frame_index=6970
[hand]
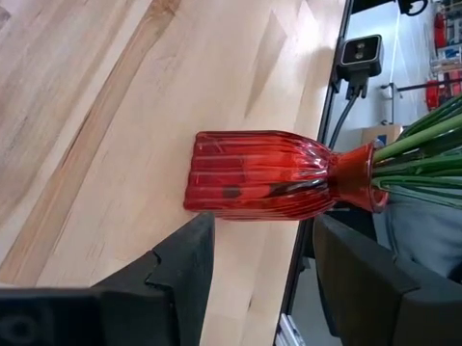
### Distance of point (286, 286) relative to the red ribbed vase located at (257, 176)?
15.5 centimeters

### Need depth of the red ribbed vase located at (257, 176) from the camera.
17.4 centimeters

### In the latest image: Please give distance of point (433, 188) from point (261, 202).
8.1 centimeters

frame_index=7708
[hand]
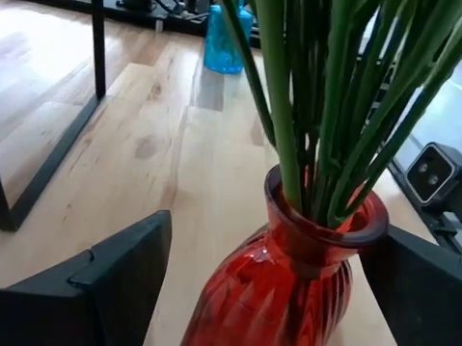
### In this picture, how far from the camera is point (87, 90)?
34.2 centimeters

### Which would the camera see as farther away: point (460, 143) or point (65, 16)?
point (460, 143)

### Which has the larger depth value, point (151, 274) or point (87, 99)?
point (87, 99)

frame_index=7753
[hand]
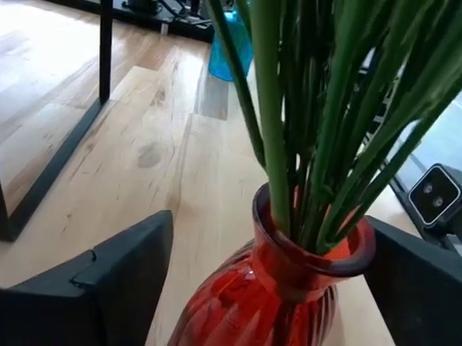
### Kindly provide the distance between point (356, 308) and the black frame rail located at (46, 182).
22.3 centimeters

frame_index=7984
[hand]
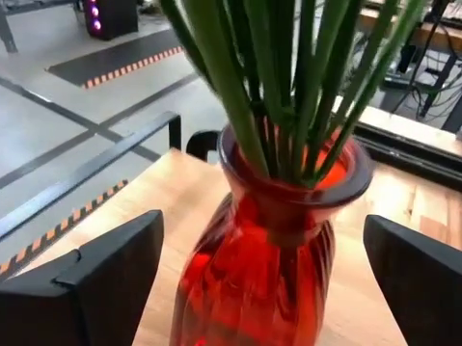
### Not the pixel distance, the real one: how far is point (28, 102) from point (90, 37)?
131.9 centimeters

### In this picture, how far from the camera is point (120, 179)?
171.6 centimeters

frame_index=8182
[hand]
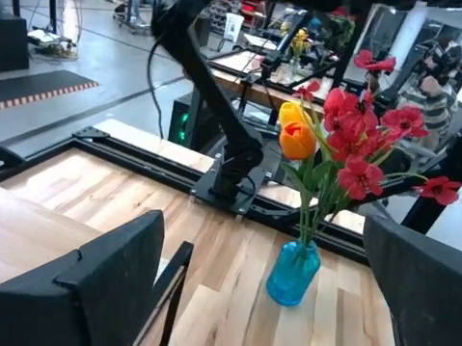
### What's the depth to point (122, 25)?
546.4 centimeters

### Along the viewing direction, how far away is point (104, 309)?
7.1 centimeters

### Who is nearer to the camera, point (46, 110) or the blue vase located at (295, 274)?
the blue vase located at (295, 274)

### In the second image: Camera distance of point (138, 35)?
53.9 centimeters

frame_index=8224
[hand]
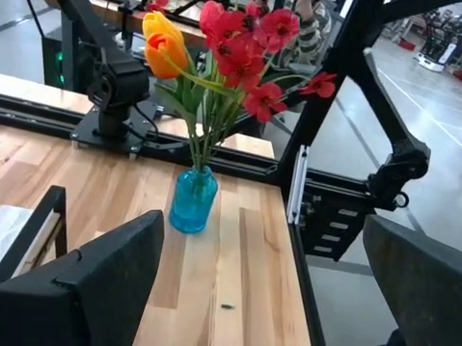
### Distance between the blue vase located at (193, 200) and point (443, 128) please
483.9 centimeters

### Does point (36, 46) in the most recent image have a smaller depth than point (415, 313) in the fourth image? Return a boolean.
false

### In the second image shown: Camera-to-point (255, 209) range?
23.9 centimeters

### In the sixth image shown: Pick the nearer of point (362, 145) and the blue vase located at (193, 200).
the blue vase located at (193, 200)

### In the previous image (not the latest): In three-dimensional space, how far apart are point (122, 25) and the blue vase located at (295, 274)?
602.3 centimeters

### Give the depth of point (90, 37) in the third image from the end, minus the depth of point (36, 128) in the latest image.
265.2 centimeters

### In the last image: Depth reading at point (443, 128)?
420.9 centimeters

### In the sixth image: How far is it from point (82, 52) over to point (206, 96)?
162.5 centimeters

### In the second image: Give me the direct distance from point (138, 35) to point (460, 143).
306.0 centimeters

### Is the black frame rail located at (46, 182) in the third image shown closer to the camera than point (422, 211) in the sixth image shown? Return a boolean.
true

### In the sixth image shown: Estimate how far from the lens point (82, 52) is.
166.2 centimeters

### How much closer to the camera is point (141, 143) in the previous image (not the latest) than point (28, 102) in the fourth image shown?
146.9 centimeters

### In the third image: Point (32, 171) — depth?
22.4 centimeters

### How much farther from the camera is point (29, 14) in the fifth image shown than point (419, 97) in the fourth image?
184.6 centimeters

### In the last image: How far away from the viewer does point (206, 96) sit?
33.5 centimeters

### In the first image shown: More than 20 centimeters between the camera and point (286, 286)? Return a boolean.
true

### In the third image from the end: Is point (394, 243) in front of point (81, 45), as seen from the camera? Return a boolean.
true

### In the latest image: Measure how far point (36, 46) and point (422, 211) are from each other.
369.4 centimeters

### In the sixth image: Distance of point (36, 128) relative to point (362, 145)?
300.9 centimeters

